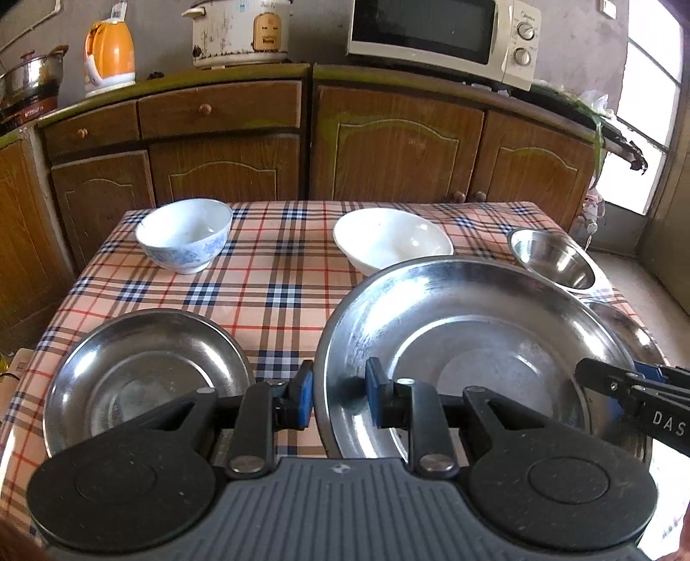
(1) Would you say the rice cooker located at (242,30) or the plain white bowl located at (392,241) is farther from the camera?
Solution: rice cooker
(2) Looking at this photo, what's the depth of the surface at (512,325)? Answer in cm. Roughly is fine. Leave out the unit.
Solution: 20
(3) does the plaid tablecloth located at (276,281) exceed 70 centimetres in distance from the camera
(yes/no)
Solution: no
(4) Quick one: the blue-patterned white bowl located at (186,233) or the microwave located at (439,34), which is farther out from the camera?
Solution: microwave
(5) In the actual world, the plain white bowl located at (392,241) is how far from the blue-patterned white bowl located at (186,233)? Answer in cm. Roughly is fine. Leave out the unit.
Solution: 29
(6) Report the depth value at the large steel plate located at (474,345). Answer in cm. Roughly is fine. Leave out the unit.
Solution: 20
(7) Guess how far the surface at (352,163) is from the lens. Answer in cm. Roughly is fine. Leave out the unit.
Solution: 67
